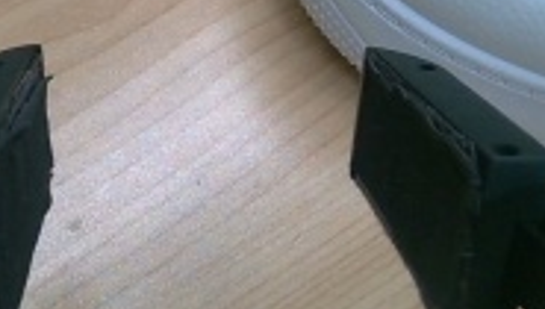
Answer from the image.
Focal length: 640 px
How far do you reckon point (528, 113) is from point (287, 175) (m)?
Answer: around 0.062 m
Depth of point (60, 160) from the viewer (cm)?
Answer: around 15.7 cm
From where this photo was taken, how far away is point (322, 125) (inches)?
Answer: around 7.3 in
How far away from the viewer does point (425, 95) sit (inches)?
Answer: around 3.8 in
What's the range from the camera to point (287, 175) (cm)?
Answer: around 17.5 cm
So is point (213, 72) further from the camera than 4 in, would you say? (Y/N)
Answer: Y
